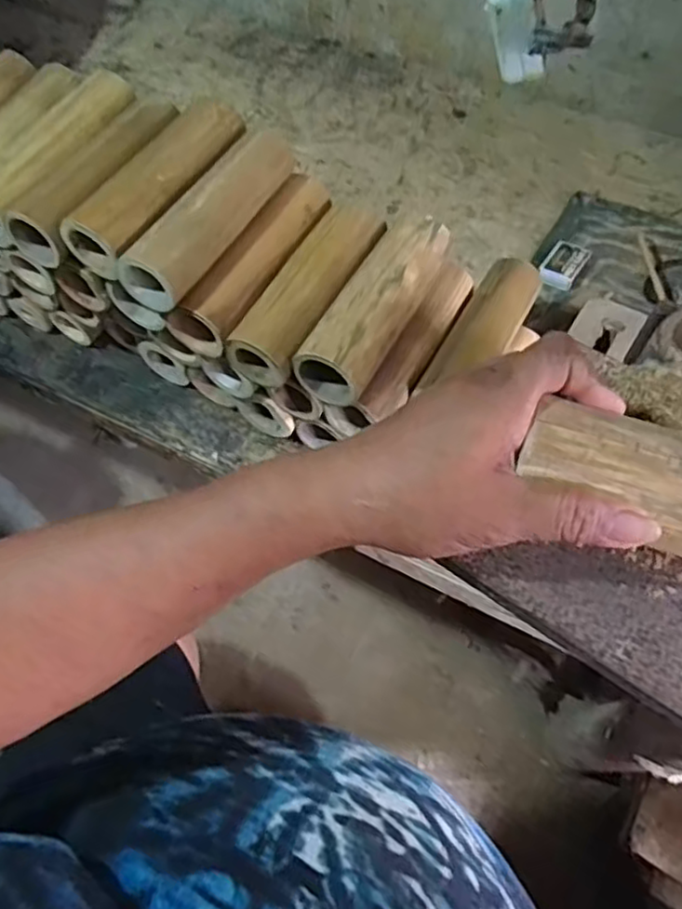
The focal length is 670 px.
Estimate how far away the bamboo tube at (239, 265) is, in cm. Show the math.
Endpoints: (311, 177), (186, 348)
Real span ~ 17.6 cm
Span in pixels = sqrt((311 - 186)**2 + (348 - 177)**2) = 212 px
Depth = focal length * real span / span in pixels = 670 * 17.6 / 212 = 55.6 cm
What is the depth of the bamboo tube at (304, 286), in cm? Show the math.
Endpoints: (354, 208), (245, 378)
Real span ~ 16.5 cm
Span in pixels = sqrt((354 - 245)**2 + (378 - 208)**2) = 202 px
Depth = focal length * real span / span in pixels = 670 * 16.5 / 202 = 54.7 cm
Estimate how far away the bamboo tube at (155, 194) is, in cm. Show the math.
Endpoints: (217, 104), (78, 262)
Real span ~ 17.0 cm
Span in pixels = sqrt((217 - 78)**2 + (262 - 104)**2) = 210 px
Depth = focal length * real span / span in pixels = 670 * 17.0 / 210 = 54.2 cm
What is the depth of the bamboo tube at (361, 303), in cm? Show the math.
Endpoints: (430, 220), (313, 400)
Real span ~ 17.1 cm
Span in pixels = sqrt((430 - 313)**2 + (400 - 220)**2) = 215 px
Depth = focal length * real span / span in pixels = 670 * 17.1 / 215 = 53.3 cm
